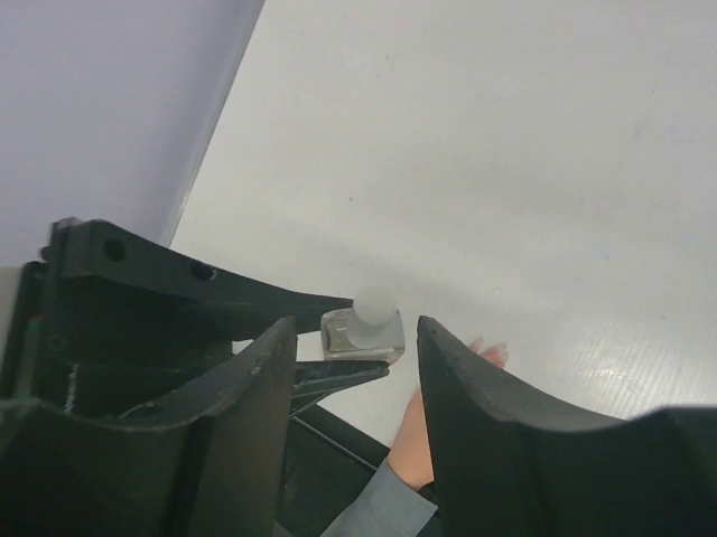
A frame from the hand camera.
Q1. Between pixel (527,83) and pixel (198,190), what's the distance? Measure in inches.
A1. 20

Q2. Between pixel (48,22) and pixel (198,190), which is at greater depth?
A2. pixel (198,190)

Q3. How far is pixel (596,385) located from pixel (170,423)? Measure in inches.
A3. 19

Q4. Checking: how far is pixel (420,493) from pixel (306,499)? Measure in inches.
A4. 7

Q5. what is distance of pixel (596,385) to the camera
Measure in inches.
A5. 18

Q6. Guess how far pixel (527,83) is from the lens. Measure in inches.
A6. 20

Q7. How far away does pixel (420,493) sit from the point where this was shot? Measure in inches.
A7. 19

